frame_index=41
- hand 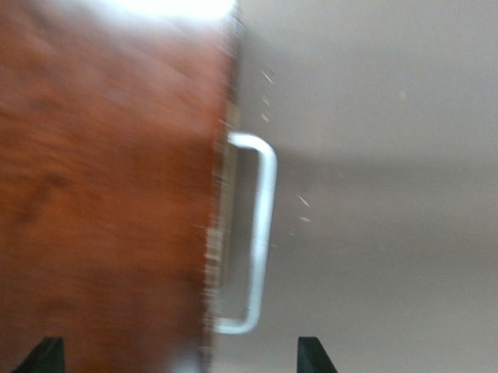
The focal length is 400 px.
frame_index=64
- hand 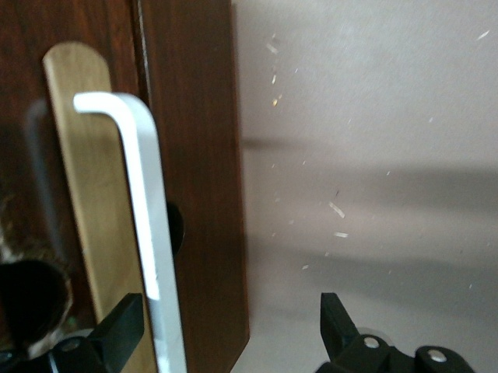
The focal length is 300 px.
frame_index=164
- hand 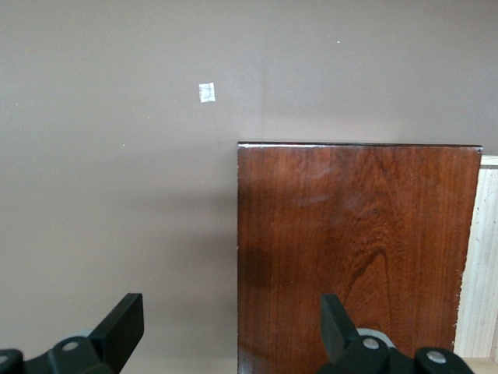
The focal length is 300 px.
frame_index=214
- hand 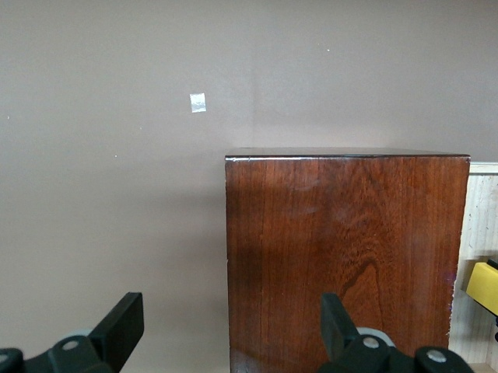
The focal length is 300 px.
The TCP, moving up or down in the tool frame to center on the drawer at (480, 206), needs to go 1.7 centimetres up.
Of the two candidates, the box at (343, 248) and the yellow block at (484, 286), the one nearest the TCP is the box.
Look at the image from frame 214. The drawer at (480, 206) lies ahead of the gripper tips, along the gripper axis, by 25.8 centimetres.
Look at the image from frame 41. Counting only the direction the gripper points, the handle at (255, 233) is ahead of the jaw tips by 30.3 centimetres.
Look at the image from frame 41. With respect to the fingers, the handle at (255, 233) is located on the right.
